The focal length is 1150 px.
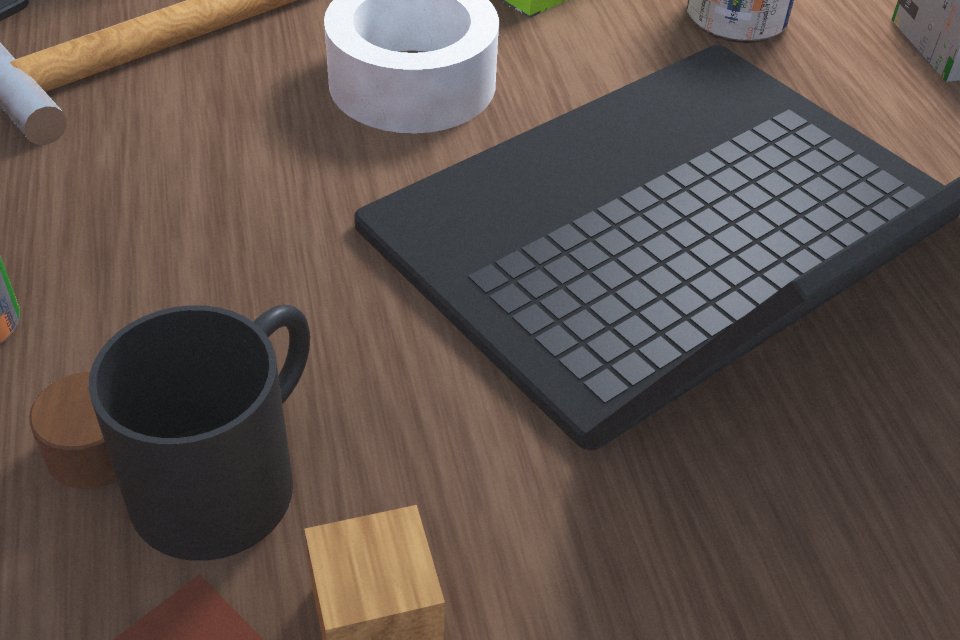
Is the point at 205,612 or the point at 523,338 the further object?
the point at 523,338

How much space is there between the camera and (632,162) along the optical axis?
2.300 feet

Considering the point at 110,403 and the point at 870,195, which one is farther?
the point at 870,195

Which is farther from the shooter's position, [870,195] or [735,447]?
[870,195]

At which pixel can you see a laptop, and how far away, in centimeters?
(653, 236), 65.5 centimeters

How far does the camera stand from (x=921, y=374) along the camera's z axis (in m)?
0.605

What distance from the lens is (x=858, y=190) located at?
27.11 inches

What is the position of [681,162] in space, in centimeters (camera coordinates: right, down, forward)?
(12.3, -9.6, 70.3)

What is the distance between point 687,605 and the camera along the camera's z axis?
506mm

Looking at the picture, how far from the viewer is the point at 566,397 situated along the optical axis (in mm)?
570

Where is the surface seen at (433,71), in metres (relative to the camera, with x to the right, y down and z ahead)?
(-0.028, -0.152, 0.701)

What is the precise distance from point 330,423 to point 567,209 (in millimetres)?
198

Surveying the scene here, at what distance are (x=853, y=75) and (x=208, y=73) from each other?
44.2cm

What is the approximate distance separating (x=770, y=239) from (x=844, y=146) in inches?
4.26

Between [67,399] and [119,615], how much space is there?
0.105 m

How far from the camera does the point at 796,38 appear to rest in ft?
2.708

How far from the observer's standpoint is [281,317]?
0.518m

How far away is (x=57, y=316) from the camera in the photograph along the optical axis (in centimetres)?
61.2
